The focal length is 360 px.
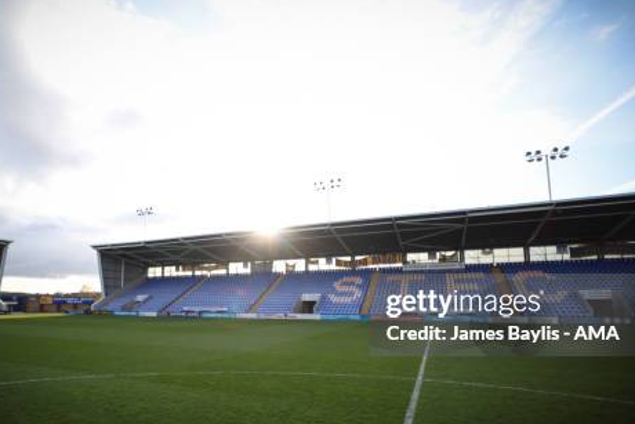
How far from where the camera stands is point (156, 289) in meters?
50.4

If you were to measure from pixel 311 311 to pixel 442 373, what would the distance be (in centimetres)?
2955

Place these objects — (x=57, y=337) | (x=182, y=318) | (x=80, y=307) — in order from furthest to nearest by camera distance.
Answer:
(x=80, y=307)
(x=182, y=318)
(x=57, y=337)

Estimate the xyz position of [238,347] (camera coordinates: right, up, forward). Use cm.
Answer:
(-371, -630, 1612)

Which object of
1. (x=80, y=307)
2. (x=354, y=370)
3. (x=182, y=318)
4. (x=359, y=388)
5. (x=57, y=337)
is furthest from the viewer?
(x=80, y=307)

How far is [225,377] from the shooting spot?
9.87m

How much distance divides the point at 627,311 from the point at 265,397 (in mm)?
33888

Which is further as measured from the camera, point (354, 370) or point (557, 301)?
point (557, 301)

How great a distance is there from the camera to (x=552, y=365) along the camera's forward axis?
40.7 ft

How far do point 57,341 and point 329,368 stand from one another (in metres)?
15.0

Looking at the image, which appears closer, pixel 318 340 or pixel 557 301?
pixel 318 340

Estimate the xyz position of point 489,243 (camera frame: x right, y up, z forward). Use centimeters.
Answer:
(1809, -353, 3932)

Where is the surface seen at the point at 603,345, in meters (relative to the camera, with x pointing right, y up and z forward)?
(13.51, -6.43, 17.80)

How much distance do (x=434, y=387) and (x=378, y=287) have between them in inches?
1197

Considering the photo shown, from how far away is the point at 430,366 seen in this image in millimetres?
12039

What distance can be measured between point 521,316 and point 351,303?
15.0 meters

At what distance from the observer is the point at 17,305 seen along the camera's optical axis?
59.2 meters

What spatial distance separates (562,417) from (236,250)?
41.5 metres

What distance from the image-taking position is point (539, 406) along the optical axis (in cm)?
763

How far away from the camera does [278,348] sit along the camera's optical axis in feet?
52.4

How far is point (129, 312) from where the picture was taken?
4451cm

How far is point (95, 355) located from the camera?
13.3 m

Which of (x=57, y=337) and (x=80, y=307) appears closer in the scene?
(x=57, y=337)
